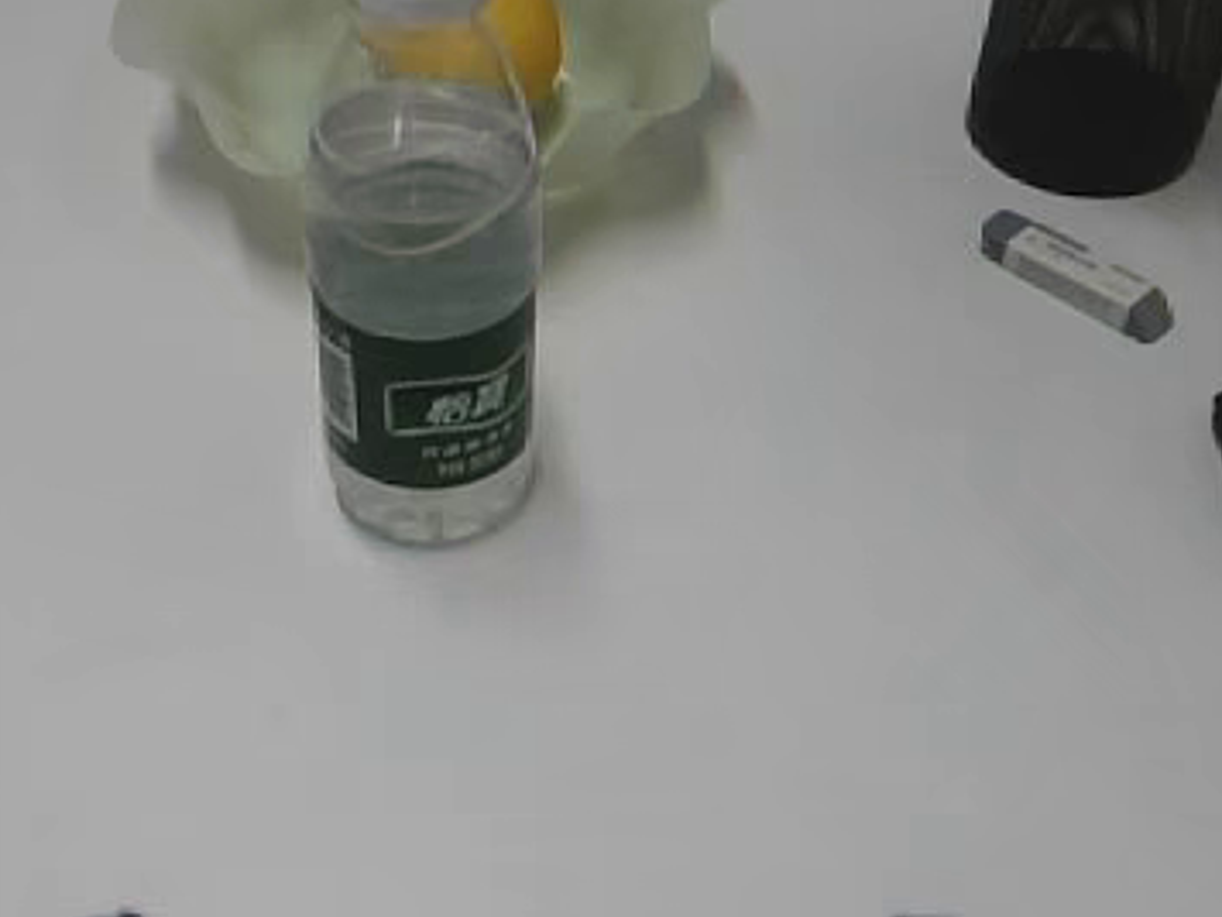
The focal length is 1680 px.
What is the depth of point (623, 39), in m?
0.601
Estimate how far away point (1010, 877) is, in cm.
39.8
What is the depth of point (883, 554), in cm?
46.4
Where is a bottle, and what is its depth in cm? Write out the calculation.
Pixel: (420, 183)
Endpoints: (307, 211), (540, 211)
Span in pixels = 540 - 307 = 233 px
Actual span ≈ 5.6 cm
Distance from the camera = focal length * actual span / span in pixels = 1680 * 5.6 / 233 = 40.4 cm
